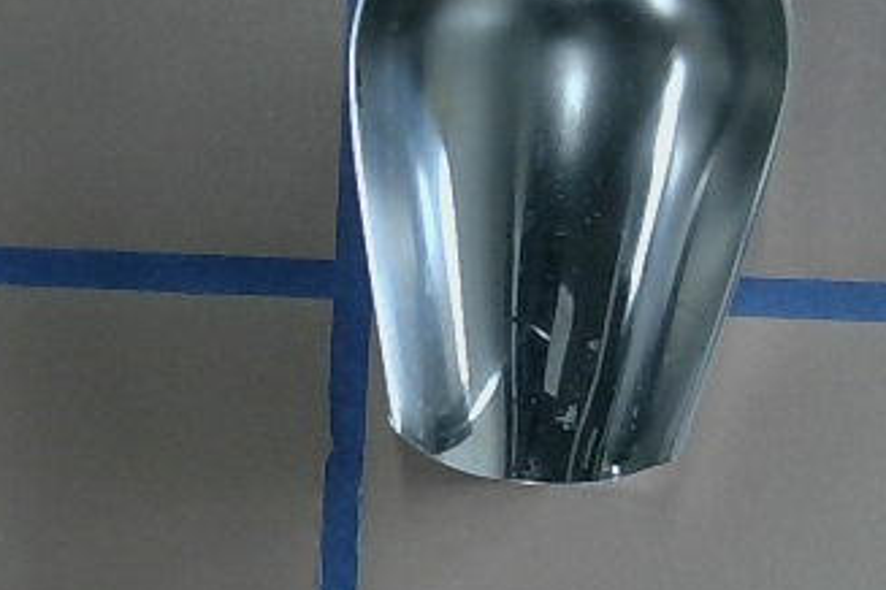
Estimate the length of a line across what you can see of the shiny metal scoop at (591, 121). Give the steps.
Real size ≈ 9.5 cm
Opposite edges: (353, 121), (776, 121)
Size in the image = 776 − 353 = 423 px
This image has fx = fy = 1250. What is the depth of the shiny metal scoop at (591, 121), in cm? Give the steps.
Depth = focal length × real size / size in the image = 1250 × 9.5 / 423 = 28.1 cm
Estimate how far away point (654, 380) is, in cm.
29.2
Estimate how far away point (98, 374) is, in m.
0.327
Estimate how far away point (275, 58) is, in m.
0.321
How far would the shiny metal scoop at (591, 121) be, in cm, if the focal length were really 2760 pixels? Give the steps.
Depth = focal length × real size / size in the image = 2760 × 9.5 / 423 = 62.0 cm
